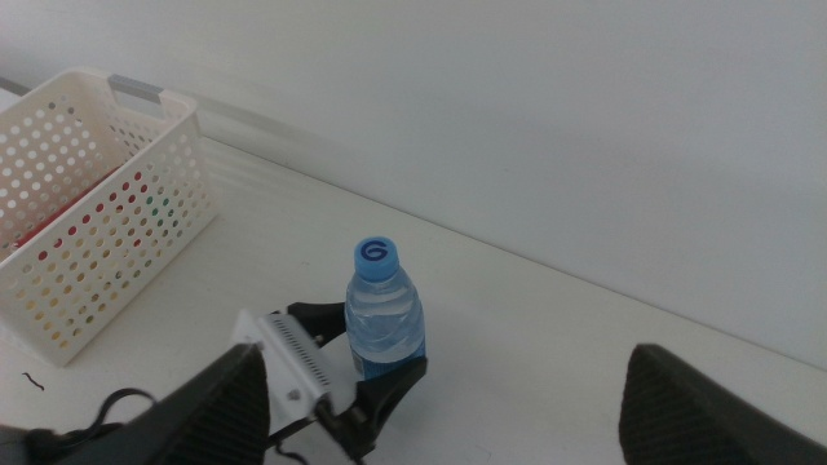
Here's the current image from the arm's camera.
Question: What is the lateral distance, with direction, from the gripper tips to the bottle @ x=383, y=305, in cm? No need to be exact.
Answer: Looks like 3 centimetres to the left.

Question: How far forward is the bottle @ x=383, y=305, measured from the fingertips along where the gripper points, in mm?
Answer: 280 millimetres.

